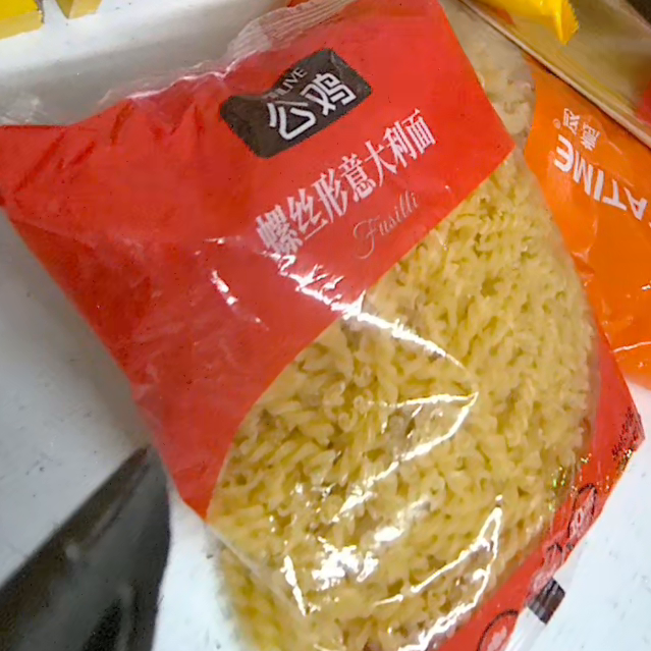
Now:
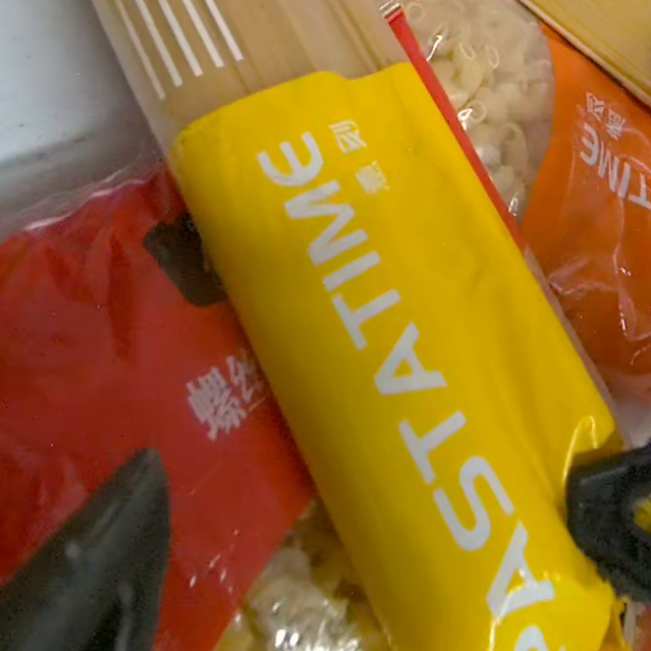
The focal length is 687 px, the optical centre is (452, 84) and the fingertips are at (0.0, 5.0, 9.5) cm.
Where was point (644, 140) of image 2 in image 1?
[617, 150]
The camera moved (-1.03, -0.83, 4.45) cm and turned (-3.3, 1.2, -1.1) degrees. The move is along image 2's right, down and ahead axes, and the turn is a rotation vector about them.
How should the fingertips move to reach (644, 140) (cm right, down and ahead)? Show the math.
In image 1: (617, 150)
Lens distortion: small
Corrected for the turn = (617, 150) rotated by (3.3, -1.2, 1.1) degrees = (600, 113)
Disparity in x = 600 - 644 = -44 px
Pixels from centre = 600 - 452 = 148 px
Depth = (focal length * move right - pixels from centre * move ahead) / disparity = (687 * (-1.03) - 148 * 4.45) / (-44) = (-707.61 - 658.6) / (-44) = -1366.21 / (-44) = 31.1 cm
Right of the camera = (x - centre x) * depth / focal length = (644 - 452) * 31.1 / 687 = 8.7 cm
Down from the camera = (y - centre y) * depth / focal length = (140 - 84) * 31.1 / 687 = 2.5 cm
From the fingertips = (right, down, depth) - fingertips = (8.7, 2.5, 31.1) - (0.0, 5.0, 9.5) = (8.7, -2.5, 21.6) cm
Between the fingers? no
